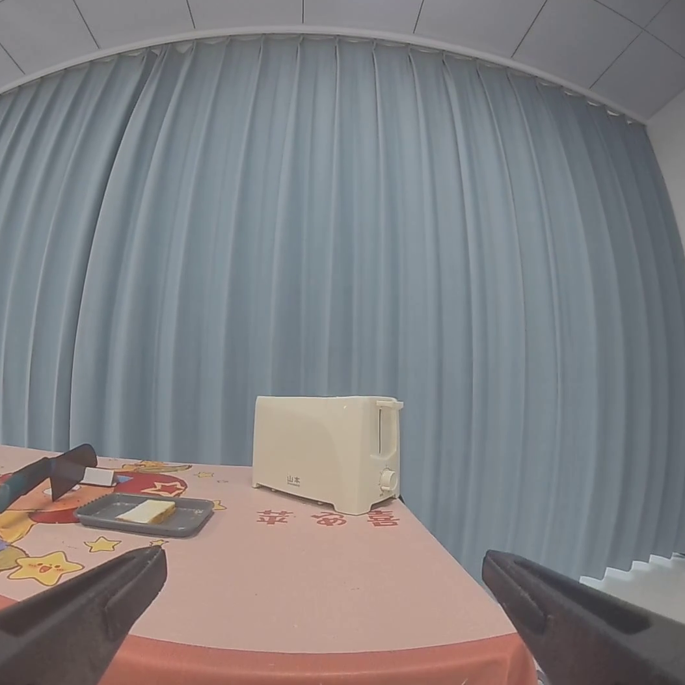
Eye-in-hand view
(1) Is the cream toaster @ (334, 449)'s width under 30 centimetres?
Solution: Yes.
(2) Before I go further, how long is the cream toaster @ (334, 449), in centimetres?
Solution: 23.9 centimetres.
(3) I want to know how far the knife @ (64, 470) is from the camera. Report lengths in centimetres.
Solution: 41.6 centimetres.
